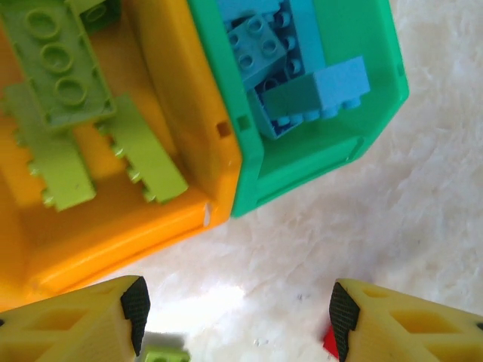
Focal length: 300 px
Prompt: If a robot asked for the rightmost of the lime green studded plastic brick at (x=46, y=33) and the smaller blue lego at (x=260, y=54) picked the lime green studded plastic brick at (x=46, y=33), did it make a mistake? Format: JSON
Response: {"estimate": "yes"}

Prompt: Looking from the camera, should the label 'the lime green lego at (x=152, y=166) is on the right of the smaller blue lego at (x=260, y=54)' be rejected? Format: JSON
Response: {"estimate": "yes"}

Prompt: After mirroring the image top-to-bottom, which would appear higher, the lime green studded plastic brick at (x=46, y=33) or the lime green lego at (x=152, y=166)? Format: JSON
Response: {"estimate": "the lime green lego"}

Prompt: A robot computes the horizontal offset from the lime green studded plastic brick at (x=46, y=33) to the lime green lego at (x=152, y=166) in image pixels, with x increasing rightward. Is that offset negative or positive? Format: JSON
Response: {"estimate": "positive"}

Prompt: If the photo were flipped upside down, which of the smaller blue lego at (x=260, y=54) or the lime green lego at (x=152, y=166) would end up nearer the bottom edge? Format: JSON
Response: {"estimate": "the smaller blue lego"}

